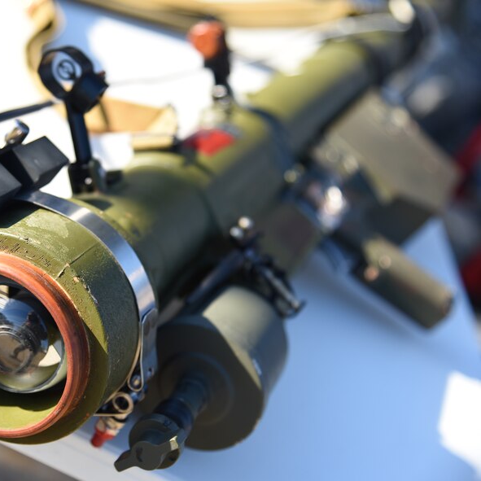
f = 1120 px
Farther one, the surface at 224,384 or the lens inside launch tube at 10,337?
The surface at 224,384.

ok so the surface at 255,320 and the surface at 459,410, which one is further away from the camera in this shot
The surface at 459,410.

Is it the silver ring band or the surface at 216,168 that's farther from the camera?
The surface at 216,168.

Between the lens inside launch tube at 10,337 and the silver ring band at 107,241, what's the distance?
78 millimetres.

